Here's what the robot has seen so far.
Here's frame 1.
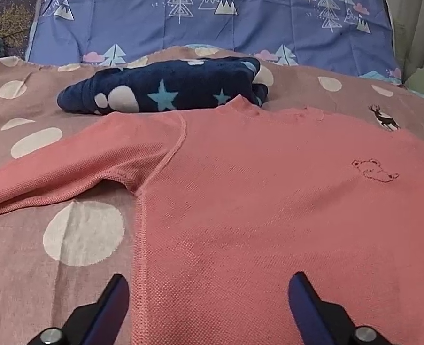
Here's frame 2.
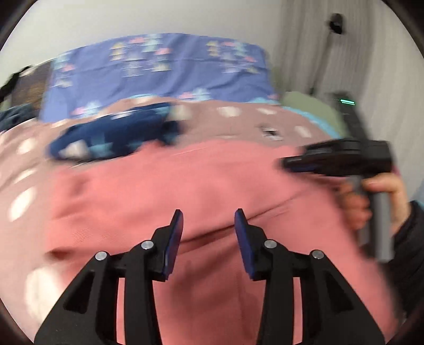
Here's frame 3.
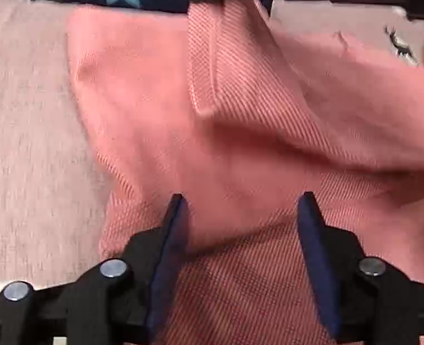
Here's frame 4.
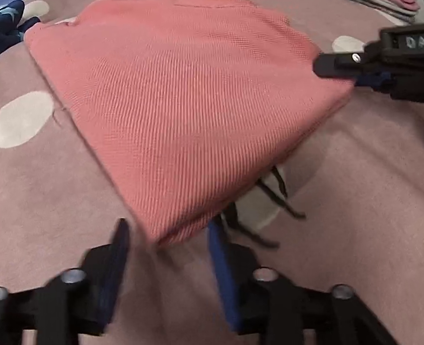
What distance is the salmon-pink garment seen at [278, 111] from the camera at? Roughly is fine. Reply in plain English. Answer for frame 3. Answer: Its depth is about 127mm.
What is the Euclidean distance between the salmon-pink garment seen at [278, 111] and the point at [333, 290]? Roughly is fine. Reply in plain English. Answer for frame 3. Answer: My estimate is 73mm.
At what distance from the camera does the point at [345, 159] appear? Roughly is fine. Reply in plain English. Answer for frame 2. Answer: 147mm from the camera.
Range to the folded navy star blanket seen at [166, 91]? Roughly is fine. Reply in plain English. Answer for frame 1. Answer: About 444mm.
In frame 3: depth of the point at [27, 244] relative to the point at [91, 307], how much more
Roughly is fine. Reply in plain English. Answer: by 39mm
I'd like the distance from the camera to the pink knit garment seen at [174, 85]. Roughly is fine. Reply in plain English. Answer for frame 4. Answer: About 144mm.
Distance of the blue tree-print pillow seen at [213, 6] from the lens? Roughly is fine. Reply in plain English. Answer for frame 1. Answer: Somewhere near 920mm.
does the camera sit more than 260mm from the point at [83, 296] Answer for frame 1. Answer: Nope
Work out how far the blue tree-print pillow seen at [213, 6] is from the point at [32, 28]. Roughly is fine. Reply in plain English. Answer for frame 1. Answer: Around 658mm.
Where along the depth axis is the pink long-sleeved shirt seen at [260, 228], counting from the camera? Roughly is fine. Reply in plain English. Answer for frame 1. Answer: Somewhere near 216mm.
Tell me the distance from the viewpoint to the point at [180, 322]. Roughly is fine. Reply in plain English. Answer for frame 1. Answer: About 152mm.
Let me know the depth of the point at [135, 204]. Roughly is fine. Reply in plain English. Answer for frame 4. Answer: That's 123mm.
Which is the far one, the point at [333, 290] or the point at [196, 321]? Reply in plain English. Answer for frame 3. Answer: My answer is the point at [196, 321].
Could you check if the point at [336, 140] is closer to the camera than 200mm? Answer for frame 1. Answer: Nope
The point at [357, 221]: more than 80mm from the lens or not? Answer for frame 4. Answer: Yep
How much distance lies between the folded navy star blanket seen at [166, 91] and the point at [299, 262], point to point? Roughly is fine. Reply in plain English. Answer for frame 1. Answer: About 344mm.
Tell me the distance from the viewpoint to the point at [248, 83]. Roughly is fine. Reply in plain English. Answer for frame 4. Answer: About 157mm.
